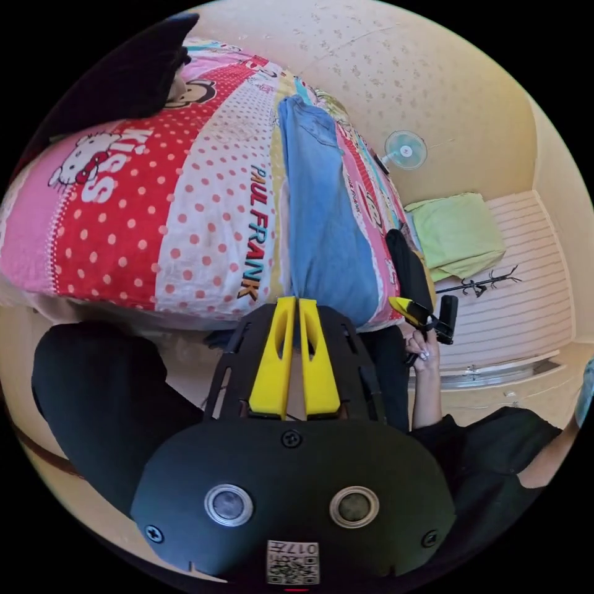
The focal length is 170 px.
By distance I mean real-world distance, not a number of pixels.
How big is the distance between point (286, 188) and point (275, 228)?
93mm

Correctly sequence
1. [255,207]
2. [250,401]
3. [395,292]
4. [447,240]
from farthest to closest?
[447,240], [395,292], [255,207], [250,401]

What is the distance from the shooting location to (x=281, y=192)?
22.9 centimetres

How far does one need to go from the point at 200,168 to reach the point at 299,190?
151 mm

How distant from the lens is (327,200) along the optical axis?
0.278 m

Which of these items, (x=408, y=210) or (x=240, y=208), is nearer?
(x=240, y=208)

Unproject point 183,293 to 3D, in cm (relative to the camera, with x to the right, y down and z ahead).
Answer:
(-11.5, -0.9, 14.9)

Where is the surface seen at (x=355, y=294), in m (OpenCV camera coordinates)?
(0.107, -0.016, 0.326)

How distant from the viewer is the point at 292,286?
22.3 cm

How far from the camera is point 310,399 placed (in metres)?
0.064

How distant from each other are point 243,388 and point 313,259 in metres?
0.200

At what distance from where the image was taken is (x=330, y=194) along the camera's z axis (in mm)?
286

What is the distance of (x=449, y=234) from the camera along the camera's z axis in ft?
5.531

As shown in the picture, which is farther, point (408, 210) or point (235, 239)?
point (408, 210)

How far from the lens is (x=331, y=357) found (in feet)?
0.267

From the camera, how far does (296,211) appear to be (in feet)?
0.738

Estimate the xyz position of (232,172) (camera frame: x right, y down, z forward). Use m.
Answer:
(-0.084, -0.162, 0.171)

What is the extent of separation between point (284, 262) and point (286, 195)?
112 millimetres

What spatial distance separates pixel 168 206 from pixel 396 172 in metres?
2.397

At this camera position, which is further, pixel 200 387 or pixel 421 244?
pixel 421 244

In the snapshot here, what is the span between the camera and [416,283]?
23.53 inches

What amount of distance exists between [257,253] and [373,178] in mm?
963

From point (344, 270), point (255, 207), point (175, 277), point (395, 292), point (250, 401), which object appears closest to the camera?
point (250, 401)
